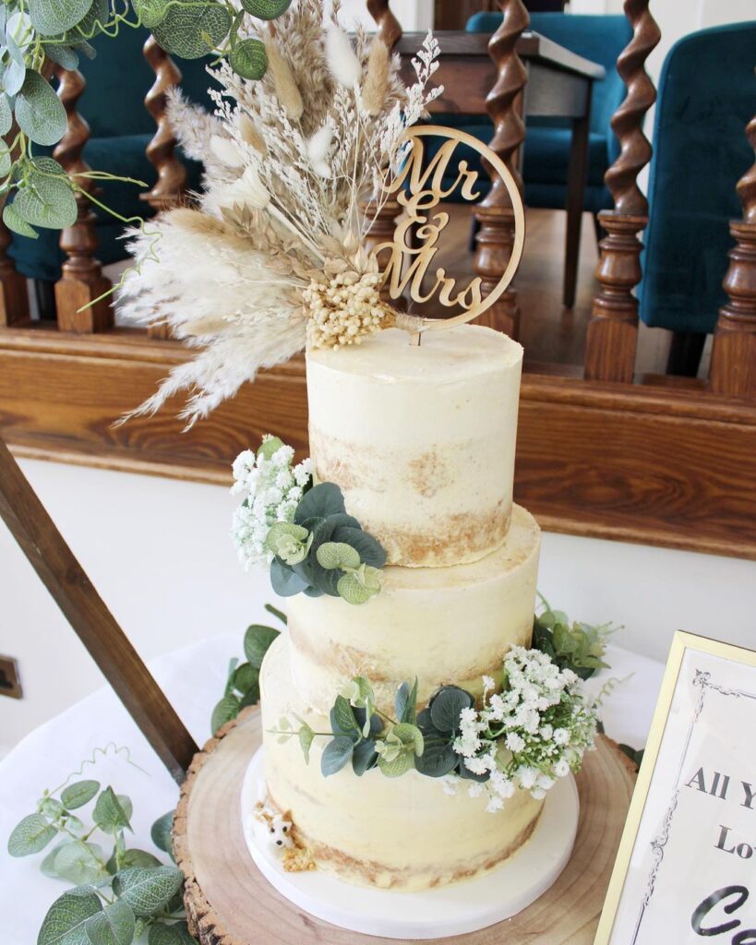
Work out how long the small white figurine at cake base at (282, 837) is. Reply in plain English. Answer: That's around 6.6 cm.
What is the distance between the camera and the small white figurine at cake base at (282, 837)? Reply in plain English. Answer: 107.2 cm, roughly.
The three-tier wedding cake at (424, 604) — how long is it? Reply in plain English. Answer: It's 40.5 cm long.
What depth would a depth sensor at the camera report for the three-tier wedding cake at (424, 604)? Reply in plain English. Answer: The three-tier wedding cake at (424, 604) sits about 96.8 cm away.
